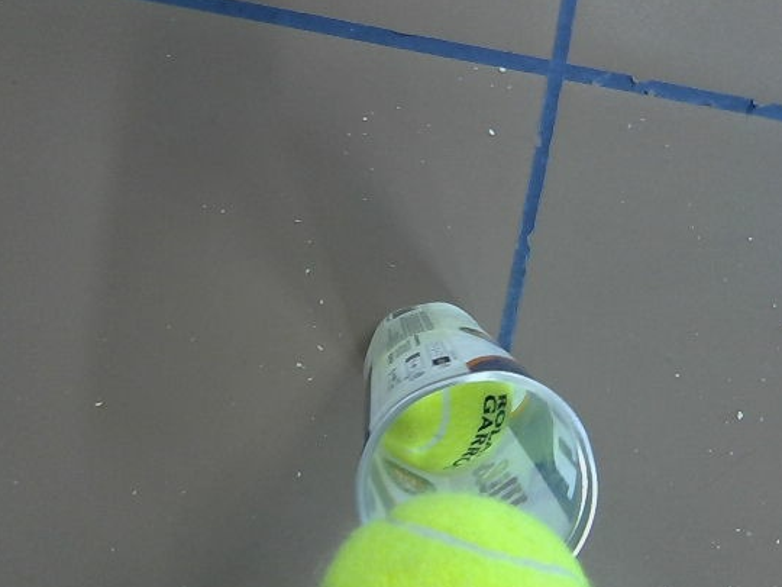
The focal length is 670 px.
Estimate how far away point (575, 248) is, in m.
0.420
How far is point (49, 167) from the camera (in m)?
0.400
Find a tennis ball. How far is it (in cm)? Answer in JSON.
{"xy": [452, 555], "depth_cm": 14.5}
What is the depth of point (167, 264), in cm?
40.9
